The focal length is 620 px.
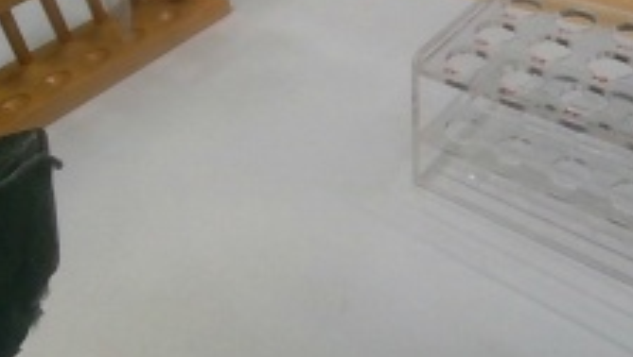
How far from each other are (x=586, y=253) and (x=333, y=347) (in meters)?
0.111

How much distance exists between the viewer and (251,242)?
28.8 cm

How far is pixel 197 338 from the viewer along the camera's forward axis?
0.255 m

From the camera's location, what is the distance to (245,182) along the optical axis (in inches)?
12.44

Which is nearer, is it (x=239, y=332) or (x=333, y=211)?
(x=239, y=332)

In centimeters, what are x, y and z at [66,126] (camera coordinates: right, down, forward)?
(-15.3, -3.2, 37.1)

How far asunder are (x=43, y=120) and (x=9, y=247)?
32.4 cm

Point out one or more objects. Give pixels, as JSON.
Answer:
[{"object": "wooden rack", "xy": [24, 26]}]

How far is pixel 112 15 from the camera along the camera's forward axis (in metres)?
0.397

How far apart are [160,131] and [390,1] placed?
189 mm

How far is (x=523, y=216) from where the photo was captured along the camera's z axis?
0.913ft

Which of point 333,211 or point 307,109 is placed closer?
point 333,211

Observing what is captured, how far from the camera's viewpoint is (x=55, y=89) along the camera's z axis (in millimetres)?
374

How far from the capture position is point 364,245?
0.915 feet

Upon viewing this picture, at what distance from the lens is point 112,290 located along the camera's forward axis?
0.277 meters

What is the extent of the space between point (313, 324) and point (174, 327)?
0.190 ft

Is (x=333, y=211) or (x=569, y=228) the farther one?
(x=333, y=211)

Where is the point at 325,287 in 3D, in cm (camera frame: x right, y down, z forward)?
(0.3, 4.5, 26.6)
